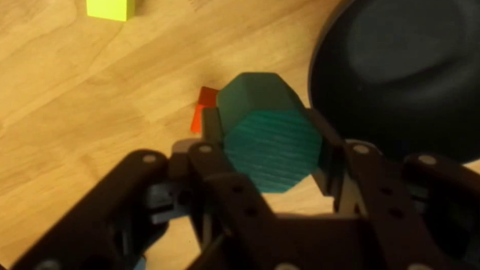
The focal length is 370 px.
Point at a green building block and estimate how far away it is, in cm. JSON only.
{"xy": [272, 138], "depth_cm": 14.2}
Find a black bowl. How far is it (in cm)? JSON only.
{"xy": [412, 70], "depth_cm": 32.5}
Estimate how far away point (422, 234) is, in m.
0.080
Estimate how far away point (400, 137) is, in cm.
31.9
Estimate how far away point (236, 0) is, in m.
0.319
